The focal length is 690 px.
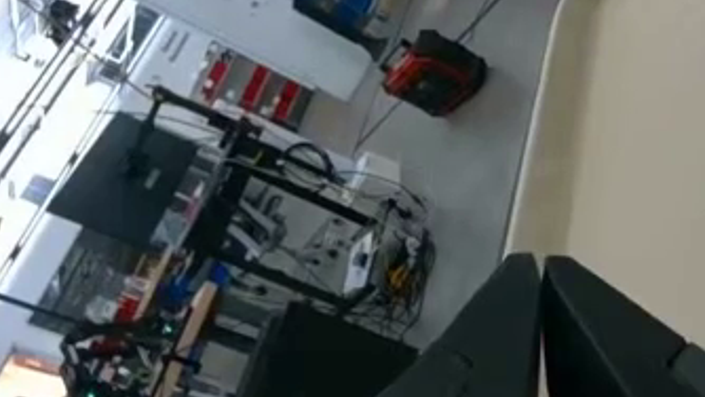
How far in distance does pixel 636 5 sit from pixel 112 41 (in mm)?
4585

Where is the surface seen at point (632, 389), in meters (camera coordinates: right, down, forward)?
(0.026, 0.018, 0.061)

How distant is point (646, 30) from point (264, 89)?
394.1cm

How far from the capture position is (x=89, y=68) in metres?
4.546

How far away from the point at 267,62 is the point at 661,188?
3897 mm

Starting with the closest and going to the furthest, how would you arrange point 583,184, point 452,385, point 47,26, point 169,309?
1. point 452,385
2. point 583,184
3. point 169,309
4. point 47,26

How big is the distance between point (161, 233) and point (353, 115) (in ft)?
5.765

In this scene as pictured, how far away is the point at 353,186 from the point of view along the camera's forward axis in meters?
3.587

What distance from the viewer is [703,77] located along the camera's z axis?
283 mm

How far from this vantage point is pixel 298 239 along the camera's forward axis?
3.416 m

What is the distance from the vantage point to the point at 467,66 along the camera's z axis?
3276 mm

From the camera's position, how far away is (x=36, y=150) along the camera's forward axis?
4.462m

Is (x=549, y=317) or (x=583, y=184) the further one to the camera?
(x=583, y=184)

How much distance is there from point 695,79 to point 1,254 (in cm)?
461.5

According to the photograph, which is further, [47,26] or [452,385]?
[47,26]

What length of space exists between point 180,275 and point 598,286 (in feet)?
9.106

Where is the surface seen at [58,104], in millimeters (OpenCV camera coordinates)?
(-1747, -578, 4486)

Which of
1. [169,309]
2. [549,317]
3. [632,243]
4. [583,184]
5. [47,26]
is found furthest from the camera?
[47,26]

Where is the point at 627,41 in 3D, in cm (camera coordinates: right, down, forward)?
(15.3, -8.8, 35.8)

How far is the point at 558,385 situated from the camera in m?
0.086

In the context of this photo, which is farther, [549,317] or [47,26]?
[47,26]

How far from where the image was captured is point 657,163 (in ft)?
0.967

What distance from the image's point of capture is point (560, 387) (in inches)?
3.36
